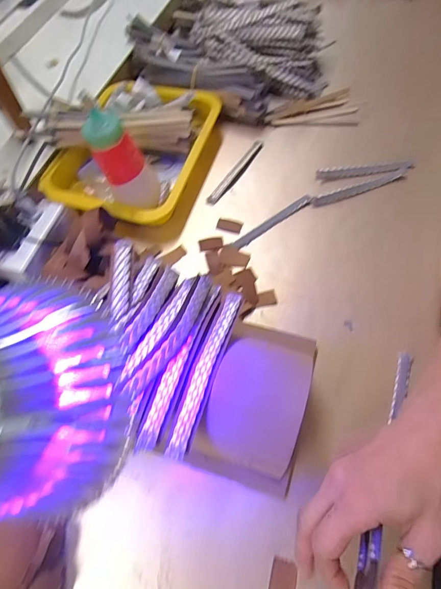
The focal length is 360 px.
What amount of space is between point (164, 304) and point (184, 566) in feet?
0.770

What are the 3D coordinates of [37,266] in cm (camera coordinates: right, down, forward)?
(-22.6, -3.4, 44.0)

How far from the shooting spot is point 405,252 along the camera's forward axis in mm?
451

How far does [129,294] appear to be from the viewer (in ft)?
0.961

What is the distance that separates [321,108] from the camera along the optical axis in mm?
576

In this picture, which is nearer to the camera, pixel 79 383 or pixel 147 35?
pixel 79 383

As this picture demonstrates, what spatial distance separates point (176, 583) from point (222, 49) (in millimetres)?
686

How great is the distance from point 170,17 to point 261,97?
318 mm

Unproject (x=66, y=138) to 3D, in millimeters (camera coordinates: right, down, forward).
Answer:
(-207, -208, 477)

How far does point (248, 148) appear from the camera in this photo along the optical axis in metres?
0.566

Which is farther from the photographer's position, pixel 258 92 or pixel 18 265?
pixel 258 92

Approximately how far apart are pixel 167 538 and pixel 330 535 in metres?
0.168

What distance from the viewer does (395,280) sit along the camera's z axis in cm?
43.7

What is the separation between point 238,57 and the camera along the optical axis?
0.572 metres

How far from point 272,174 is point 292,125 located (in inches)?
4.22

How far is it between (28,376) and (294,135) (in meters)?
0.547

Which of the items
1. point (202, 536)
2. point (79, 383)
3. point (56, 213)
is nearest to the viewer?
point (79, 383)

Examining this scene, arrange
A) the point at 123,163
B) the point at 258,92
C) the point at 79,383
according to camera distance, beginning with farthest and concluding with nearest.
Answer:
the point at 258,92 → the point at 123,163 → the point at 79,383

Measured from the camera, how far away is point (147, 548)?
32.3 centimetres

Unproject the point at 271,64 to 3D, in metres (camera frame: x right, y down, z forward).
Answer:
(0.081, -0.366, 0.569)

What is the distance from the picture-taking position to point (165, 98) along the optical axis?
0.575 m

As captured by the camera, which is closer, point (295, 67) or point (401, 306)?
point (401, 306)

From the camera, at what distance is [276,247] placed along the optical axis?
459 millimetres
